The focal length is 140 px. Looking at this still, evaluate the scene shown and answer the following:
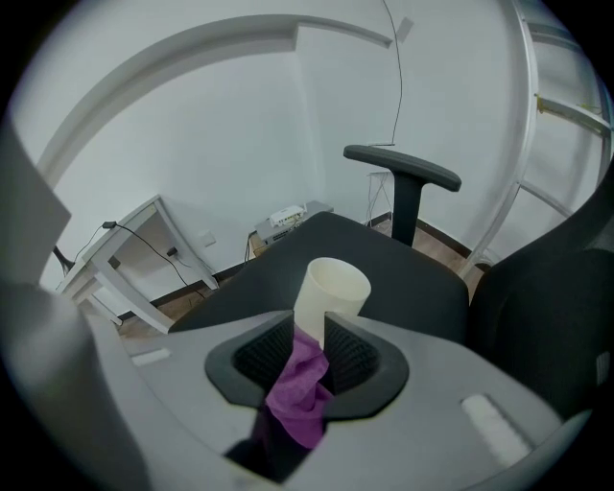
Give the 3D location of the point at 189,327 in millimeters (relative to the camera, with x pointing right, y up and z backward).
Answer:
(-231, -165, -206)

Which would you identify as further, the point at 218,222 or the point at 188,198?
the point at 218,222

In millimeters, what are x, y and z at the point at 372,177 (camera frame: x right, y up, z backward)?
(450, 458, -941)

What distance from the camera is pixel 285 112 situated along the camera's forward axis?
2.035 ft

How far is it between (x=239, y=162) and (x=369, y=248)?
2.541 ft

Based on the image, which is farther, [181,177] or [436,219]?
[436,219]

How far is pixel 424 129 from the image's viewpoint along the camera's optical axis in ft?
2.090

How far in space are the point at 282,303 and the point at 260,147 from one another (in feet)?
2.595

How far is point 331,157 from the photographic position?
80.9cm

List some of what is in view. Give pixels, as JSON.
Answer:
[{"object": "cup", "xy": [331, 292]}, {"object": "purple cloth", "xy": [300, 393]}]

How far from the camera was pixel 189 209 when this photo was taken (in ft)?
2.245

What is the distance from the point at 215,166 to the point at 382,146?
104.1cm

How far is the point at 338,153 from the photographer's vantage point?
80.5cm

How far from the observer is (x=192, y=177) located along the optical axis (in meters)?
0.610

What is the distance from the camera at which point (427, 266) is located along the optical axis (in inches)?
9.02

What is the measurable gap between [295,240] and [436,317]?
1.039ft

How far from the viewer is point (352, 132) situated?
0.754 meters
